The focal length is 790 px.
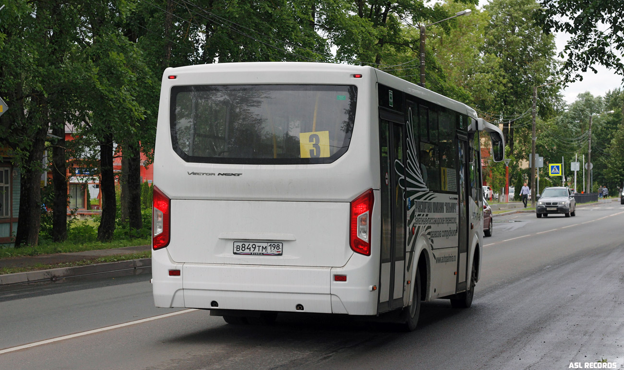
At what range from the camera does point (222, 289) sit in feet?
25.3

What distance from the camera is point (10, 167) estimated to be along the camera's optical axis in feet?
88.8

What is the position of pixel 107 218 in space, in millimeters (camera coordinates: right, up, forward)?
(-7054, -1149, 27094)

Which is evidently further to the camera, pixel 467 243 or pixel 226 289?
pixel 467 243

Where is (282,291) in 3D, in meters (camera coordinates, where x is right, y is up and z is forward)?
(-0.28, -1.02, 7.56)

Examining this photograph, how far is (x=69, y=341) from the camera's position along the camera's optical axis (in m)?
8.20

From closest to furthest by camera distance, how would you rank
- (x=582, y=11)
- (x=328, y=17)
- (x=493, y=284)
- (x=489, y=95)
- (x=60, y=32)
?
(x=493, y=284) < (x=60, y=32) < (x=582, y=11) < (x=328, y=17) < (x=489, y=95)

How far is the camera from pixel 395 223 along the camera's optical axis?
805 cm

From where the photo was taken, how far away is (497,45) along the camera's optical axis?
70.8 m

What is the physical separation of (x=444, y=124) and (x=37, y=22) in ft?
39.8

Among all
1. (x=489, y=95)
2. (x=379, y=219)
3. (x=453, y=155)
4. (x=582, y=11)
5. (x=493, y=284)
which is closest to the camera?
(x=379, y=219)

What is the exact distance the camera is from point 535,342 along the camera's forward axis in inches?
335

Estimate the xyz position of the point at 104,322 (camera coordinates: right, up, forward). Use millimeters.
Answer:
(-2535, -1679, 9602)

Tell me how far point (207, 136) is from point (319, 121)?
1.17 meters

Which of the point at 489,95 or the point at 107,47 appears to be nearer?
the point at 107,47

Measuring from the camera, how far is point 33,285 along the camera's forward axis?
14523 mm

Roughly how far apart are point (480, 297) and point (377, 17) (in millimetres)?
30558

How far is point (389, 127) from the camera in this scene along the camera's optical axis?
8.15 metres

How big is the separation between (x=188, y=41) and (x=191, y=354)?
68.3 ft

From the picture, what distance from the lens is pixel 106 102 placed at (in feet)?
63.5

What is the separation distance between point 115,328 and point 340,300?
3077mm

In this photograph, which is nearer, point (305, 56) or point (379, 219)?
point (379, 219)

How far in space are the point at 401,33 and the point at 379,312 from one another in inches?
1564
